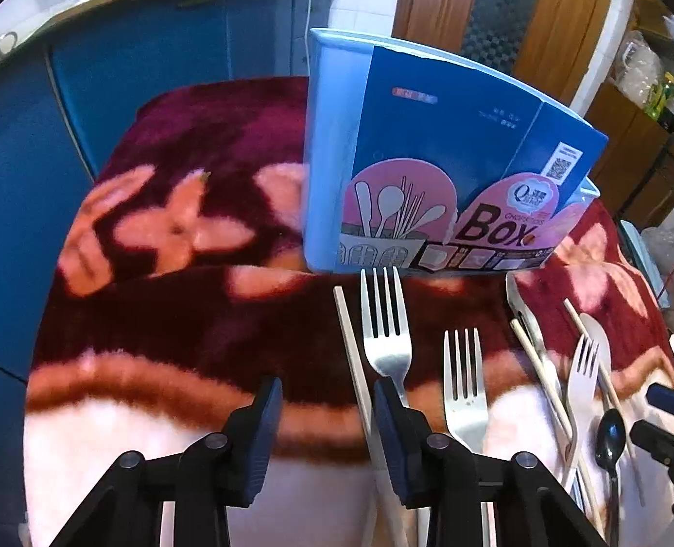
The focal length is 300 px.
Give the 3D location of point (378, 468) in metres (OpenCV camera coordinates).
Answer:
(0.018, 0.082, 0.107)

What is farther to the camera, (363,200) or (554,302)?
(554,302)

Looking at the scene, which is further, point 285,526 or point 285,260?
point 285,260

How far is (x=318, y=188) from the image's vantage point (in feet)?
0.42

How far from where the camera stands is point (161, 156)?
218mm

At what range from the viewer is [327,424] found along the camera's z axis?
116 millimetres

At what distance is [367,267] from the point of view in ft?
0.53

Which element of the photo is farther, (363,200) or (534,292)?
(534,292)

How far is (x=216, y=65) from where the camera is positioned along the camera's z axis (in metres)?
0.59

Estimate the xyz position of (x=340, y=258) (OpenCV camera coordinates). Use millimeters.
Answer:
(2, -8, 156)

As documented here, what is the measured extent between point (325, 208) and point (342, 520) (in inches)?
5.40

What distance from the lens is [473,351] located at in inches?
5.35

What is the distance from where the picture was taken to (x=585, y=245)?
239 millimetres

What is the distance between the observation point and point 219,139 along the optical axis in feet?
0.78

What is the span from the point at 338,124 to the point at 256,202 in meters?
0.11

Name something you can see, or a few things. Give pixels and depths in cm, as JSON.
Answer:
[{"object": "light-blue utensil box", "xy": [434, 168], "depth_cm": 10.8}]

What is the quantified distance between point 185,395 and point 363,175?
122 mm

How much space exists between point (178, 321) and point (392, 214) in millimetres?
117
